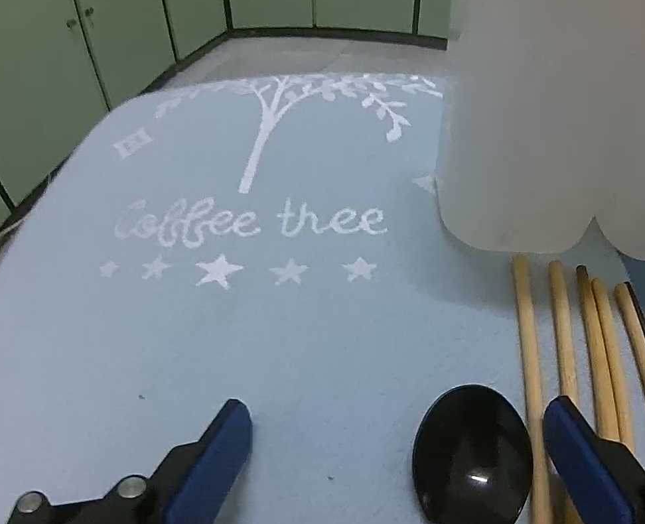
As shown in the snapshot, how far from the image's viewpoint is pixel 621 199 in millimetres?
136

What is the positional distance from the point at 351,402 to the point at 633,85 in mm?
131

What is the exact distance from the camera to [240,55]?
1.656m

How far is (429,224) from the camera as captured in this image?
166 mm

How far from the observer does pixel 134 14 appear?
121.4 cm

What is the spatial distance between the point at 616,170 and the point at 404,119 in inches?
4.99

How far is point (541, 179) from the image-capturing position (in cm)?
12.0

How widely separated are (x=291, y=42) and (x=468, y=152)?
73.10 inches

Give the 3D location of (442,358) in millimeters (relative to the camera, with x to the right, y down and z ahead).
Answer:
(39, 32, 128)

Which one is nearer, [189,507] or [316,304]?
[189,507]

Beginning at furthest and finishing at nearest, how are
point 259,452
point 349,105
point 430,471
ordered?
point 349,105
point 259,452
point 430,471

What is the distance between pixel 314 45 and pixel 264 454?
1843mm

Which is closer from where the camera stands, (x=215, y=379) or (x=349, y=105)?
(x=215, y=379)

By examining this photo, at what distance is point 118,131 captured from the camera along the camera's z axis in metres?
0.249

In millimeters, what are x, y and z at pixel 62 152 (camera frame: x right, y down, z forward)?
(-902, -377, 1144)

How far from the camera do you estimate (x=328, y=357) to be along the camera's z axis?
0.132m

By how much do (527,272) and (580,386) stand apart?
1.94 inches

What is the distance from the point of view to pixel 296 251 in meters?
0.163

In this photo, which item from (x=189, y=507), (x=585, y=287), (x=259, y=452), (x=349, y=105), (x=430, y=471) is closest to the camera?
(x=189, y=507)

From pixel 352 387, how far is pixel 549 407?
0.201ft

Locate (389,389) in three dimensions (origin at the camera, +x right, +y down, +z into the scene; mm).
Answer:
(20, 40, 123)

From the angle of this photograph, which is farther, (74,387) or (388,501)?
(74,387)

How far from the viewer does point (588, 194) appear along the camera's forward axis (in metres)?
0.124
